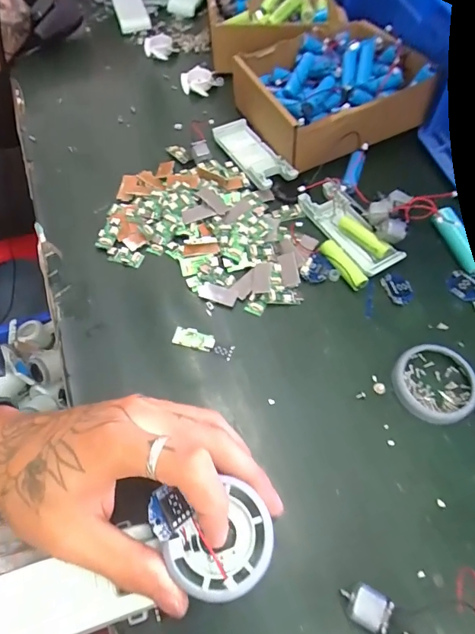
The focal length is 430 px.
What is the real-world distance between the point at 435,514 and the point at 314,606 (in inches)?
3.75

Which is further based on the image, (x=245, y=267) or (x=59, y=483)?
(x=245, y=267)

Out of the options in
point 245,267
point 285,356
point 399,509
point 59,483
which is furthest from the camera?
point 245,267

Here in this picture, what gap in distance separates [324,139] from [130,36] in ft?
1.02

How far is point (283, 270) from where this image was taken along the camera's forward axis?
0.36 m

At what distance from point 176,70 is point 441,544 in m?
0.54

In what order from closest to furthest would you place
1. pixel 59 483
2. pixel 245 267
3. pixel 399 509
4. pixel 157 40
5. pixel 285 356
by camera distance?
pixel 59 483 → pixel 399 509 → pixel 285 356 → pixel 245 267 → pixel 157 40

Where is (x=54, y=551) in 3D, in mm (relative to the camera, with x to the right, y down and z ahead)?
(-93, 119, 216)

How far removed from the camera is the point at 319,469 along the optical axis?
0.29 meters

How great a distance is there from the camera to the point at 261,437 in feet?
0.98

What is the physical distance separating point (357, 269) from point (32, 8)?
45.7 cm

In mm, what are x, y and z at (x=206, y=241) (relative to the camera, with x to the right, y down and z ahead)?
(-27, -65, 371)

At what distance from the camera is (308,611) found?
246 mm

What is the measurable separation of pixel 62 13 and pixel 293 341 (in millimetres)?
478

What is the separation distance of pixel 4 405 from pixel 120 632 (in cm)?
15.5

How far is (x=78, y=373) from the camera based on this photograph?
1.052 feet

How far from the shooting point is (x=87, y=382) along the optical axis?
31.7cm

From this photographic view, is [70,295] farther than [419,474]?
Yes

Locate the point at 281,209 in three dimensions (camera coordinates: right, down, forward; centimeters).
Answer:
(4.1, -10.0, 39.9)

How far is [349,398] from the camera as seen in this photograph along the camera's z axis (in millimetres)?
312

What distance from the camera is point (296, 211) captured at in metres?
0.40

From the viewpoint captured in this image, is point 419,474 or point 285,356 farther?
point 285,356

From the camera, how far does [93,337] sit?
33.5cm
